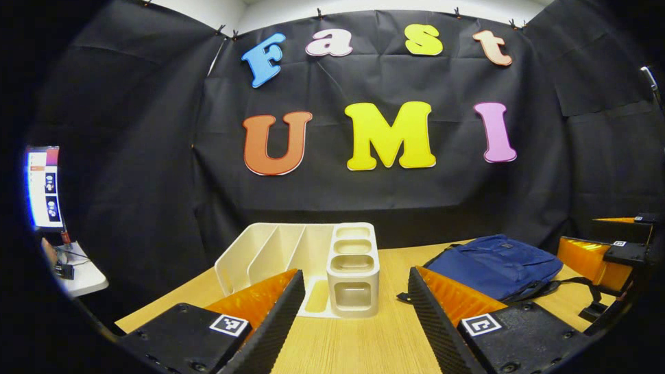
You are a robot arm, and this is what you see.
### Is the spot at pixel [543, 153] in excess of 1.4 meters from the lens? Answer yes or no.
No.

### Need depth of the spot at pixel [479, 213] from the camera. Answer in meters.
It's roughly 0.751 meters from the lens.

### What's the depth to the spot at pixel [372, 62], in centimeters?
Around 81.4 centimeters.

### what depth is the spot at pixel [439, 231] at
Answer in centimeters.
Maybe 79.5 centimeters.

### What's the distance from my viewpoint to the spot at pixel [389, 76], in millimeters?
Approximately 804 millimeters.

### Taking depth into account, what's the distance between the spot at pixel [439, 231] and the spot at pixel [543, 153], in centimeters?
60.5 centimeters or so.

